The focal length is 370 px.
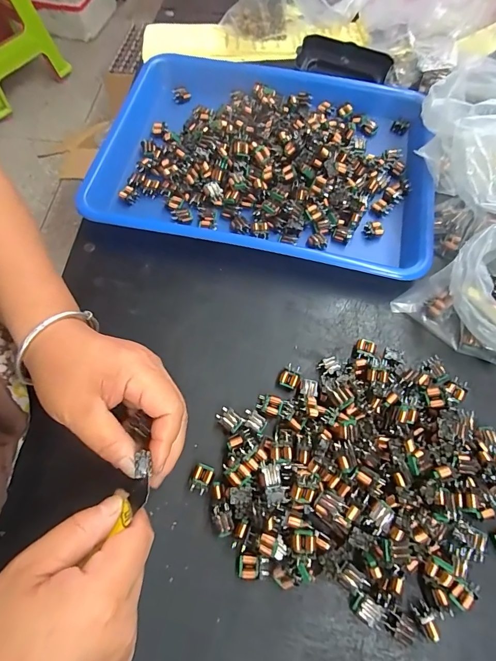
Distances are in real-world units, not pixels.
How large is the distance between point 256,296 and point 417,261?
145 millimetres

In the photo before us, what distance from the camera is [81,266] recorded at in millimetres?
353

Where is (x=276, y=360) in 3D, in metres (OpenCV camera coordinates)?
(0.024, 0.026, 0.317)

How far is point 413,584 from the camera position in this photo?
255 mm

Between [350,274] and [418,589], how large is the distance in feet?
0.816

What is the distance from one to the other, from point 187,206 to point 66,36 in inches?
68.16

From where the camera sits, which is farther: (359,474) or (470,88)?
(470,88)

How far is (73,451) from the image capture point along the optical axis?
27.4cm

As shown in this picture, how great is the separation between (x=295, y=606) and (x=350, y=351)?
0.191 metres

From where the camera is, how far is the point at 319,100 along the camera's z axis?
424 millimetres

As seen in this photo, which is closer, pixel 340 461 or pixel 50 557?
pixel 50 557

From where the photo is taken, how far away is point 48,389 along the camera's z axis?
9.16 inches

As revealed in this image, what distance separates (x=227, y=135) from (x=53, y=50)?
1.460 m

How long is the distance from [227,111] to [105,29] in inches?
63.66

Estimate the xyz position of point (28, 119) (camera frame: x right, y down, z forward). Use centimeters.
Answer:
(-85.2, -82.0, 144.5)

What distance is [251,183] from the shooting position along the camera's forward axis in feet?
1.184

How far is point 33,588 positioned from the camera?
178mm

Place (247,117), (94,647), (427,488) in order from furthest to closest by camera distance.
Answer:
1. (247,117)
2. (427,488)
3. (94,647)

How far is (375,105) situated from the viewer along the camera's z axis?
16.52 inches

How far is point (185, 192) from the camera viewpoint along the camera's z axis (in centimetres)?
36.9

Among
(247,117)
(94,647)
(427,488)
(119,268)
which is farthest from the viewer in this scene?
(247,117)

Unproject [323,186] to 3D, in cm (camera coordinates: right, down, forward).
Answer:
(7.3, -13.9, 36.0)

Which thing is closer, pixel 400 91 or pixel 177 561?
pixel 177 561
